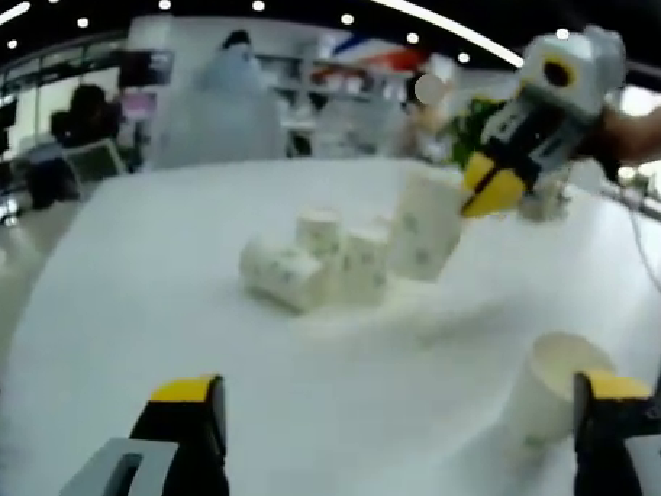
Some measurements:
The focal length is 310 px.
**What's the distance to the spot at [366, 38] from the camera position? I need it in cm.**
~458.8 cm

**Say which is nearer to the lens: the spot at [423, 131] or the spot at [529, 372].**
the spot at [529, 372]

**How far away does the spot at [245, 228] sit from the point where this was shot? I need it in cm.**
~52.7 cm

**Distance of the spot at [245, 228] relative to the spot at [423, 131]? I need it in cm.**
~123.0 cm

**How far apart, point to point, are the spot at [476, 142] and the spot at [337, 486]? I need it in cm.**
~79.3 cm

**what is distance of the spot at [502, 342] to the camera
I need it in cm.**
~28.8 cm

